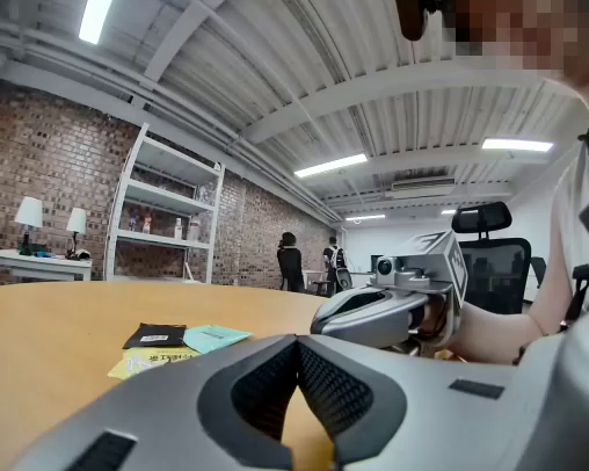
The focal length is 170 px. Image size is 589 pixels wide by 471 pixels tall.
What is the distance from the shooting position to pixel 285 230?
4.04 meters

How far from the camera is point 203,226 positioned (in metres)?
2.33

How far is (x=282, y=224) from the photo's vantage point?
12.897 feet

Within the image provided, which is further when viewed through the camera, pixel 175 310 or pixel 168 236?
pixel 168 236

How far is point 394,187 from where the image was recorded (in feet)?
12.23

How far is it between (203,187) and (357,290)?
2017 mm

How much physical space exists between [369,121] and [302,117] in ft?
3.62

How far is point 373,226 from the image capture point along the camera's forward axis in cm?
520.5

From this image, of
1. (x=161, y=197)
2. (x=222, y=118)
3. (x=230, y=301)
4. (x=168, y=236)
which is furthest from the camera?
(x=222, y=118)

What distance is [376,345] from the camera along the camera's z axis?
4.39 inches

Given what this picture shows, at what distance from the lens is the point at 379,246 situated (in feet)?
16.50

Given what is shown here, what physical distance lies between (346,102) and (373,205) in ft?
11.94

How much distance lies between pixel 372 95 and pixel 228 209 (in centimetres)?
250.6

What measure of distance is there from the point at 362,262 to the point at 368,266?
0.21m

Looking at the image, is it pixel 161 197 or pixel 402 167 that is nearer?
pixel 161 197

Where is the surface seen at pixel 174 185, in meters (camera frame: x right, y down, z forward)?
(-1.548, -0.674, 1.978)

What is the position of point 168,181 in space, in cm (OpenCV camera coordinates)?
(-159.6, -70.8, 191.4)

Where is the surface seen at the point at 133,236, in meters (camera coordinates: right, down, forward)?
(-1.287, -0.014, 1.115)

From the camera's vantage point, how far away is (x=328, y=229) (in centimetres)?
599.4

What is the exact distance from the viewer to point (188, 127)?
204.4cm

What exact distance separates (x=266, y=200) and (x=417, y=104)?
119.89 inches

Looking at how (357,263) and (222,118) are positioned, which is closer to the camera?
(222,118)

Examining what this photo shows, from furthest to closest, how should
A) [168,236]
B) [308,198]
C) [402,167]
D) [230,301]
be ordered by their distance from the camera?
1. [308,198]
2. [402,167]
3. [168,236]
4. [230,301]
